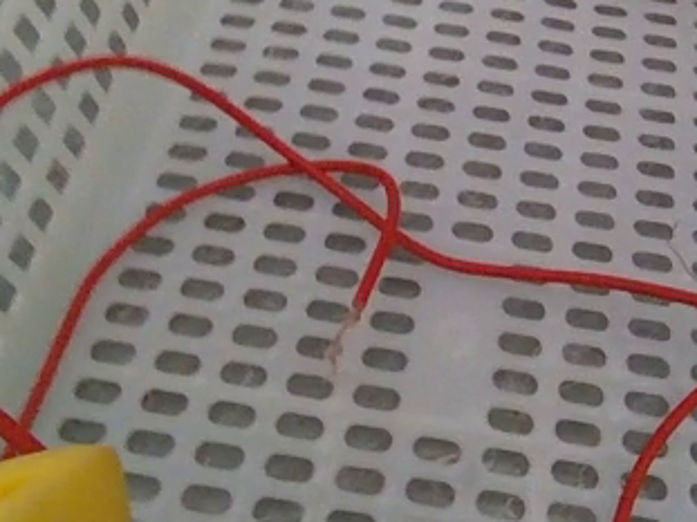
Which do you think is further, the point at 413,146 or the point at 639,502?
the point at 413,146

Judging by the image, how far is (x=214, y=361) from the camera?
21.5 cm

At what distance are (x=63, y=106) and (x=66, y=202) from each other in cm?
2.3

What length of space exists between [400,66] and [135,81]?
7.3 cm

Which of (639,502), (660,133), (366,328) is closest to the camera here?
(639,502)

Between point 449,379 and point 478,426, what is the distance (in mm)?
13

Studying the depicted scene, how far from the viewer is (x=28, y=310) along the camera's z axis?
0.212 metres

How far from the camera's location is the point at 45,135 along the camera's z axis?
215 millimetres

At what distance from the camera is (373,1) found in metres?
0.265

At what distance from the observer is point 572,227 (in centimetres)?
22.7

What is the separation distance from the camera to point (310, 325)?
0.716 ft

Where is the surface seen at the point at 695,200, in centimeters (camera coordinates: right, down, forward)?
(9.4, -1.6, 23.0)

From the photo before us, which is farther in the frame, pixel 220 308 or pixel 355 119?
pixel 355 119

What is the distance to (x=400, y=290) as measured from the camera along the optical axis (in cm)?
22.4

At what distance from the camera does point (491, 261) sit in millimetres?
224

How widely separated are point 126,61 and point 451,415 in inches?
4.76

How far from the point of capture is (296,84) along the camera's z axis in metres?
0.251

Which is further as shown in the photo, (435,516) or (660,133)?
(660,133)

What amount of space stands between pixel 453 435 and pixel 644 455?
4.3 cm

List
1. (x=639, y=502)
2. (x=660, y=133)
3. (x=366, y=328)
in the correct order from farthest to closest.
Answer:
1. (x=660, y=133)
2. (x=366, y=328)
3. (x=639, y=502)

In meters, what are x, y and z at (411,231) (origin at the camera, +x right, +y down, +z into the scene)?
(0.017, -0.008, 0.229)

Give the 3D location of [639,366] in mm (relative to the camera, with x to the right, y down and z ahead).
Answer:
(71, 26, 212)

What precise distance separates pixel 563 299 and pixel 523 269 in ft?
0.041
